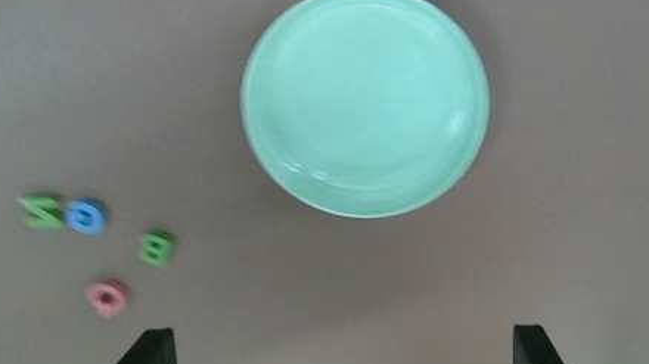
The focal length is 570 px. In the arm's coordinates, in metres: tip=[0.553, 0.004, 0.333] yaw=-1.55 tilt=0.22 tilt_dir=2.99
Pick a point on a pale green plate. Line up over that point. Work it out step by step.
Pale green plate: pixel (365, 86)
Going straight down, the gripper lands at: (379, 71)
Error right in the picture ≈ -0.012 m
Error up in the picture ≈ -0.013 m
Picture right, in the arm's axes = (cos(yaw), sin(yaw)) = (cos(-1.55), sin(-1.55)) = (0.021, -1.000)
Picture up, in the arm's axes = (-sin(yaw), cos(yaw)) = (1.000, 0.021)
Move = error right × picture right + error up × picture up = -0.012 × (0.021, -1.000) + (-0.013) × (1.000, 0.021) = (-0.013, 0.012) m
Goal = tip + move = (0.553, 0.004) + (-0.013, 0.012) = (0.540, 0.016) m
Distance to move = √((-0.013)² + 0.012²) = 0.018 m
Lined up before the move (within 0.02 m)? 0.018 < 0.02, so yes
